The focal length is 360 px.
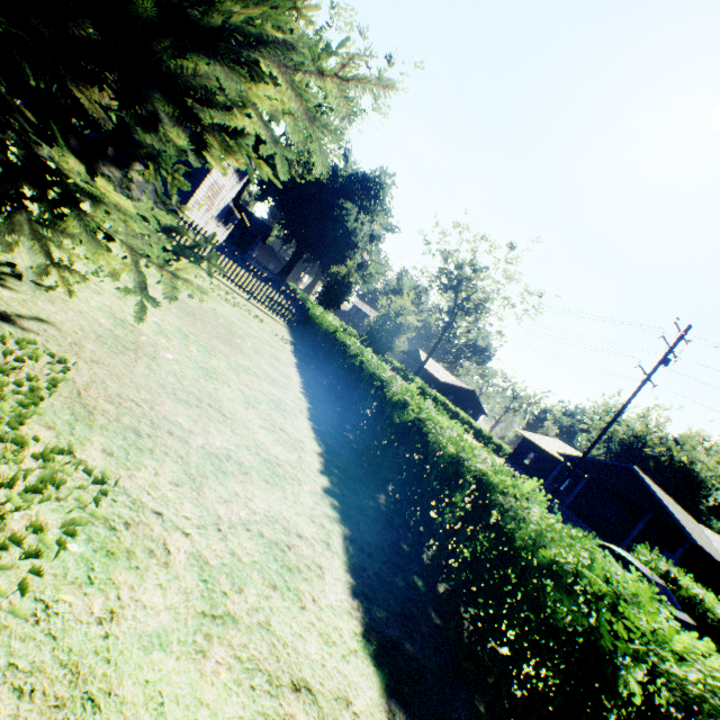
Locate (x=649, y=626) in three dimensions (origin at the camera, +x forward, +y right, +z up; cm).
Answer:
(263, 212, -195)

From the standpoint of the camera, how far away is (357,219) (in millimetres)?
58031

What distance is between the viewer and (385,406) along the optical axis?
7.81 meters

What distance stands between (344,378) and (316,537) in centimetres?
708

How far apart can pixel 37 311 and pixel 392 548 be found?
17.6 ft

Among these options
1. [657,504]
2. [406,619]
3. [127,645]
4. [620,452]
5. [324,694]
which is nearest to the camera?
[127,645]

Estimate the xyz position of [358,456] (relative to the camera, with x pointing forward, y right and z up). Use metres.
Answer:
(7.75, -0.04, -2.07)

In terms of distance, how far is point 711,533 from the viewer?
28.6 metres

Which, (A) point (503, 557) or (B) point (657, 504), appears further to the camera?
(B) point (657, 504)

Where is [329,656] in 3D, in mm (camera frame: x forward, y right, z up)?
(2734, -235, -2252)

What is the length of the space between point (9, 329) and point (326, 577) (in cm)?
402

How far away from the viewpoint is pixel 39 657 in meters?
1.66

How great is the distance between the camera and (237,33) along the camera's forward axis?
307 centimetres

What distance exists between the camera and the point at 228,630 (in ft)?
7.82

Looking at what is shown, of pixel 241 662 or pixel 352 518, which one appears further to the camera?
pixel 352 518

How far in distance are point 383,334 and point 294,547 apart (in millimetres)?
16186

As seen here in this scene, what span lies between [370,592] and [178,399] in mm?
3241

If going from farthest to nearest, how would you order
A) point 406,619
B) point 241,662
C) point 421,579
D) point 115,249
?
point 115,249 > point 421,579 > point 406,619 > point 241,662

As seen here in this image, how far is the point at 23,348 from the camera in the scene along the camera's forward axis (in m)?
3.43

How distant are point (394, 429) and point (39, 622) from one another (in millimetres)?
5580

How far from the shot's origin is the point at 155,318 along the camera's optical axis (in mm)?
6527

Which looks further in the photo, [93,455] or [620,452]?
[620,452]

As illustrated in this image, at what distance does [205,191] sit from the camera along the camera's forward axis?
22.7 meters
